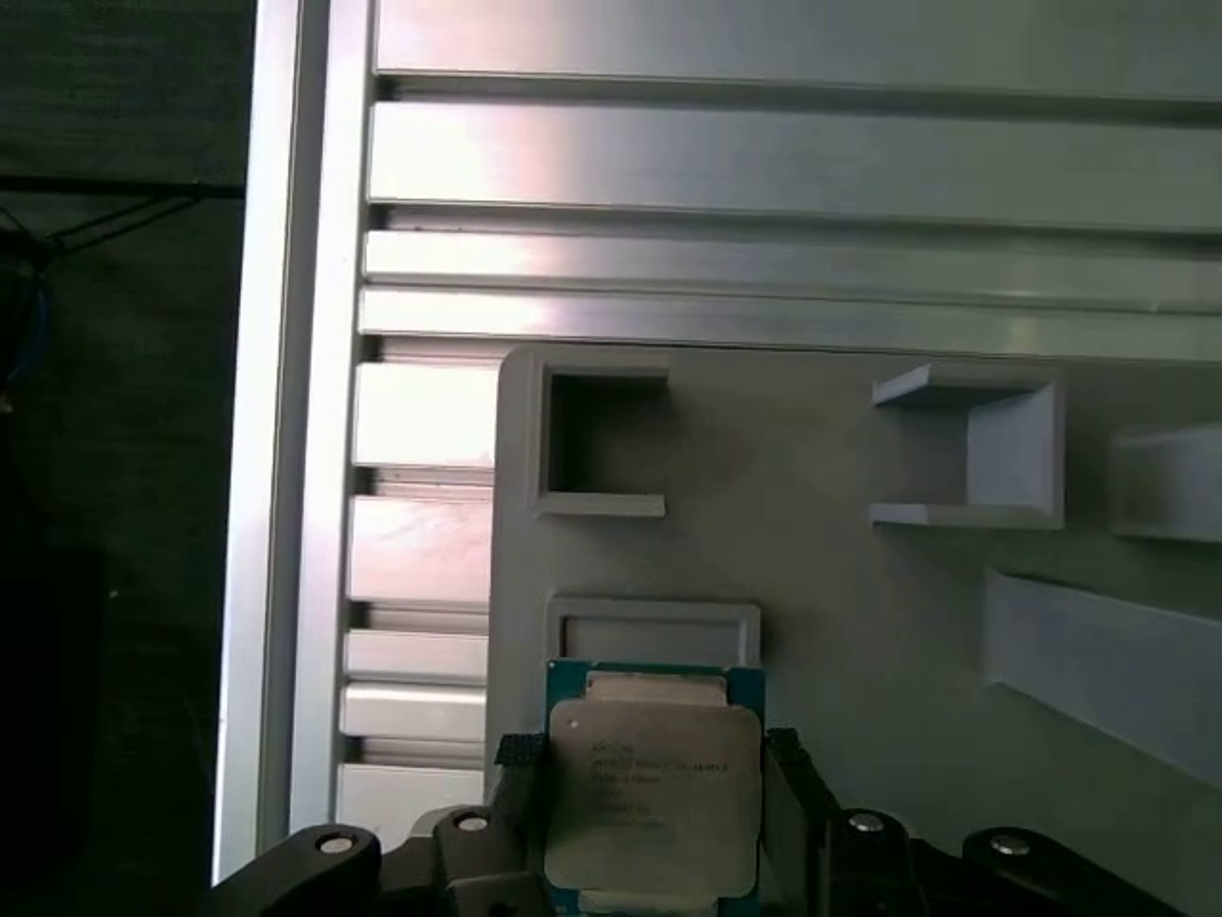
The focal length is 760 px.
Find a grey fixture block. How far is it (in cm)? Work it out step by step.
Position in the image: (1012, 405)
Edge pixels: (966, 525), (969, 365)
Span in the image = √((969 − 966)² + (525 − 365)²) = 160 px
True span ≈ 3.8 cm
Depth = focal length × true span ÷ span in the image = 760 × 3.8 ÷ 160 = 18.1 cm
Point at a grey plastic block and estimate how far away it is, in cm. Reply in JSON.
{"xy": [1131, 669], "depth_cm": 15.6}
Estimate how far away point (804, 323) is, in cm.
22.5
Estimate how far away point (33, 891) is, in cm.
106.6
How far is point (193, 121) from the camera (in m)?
1.112
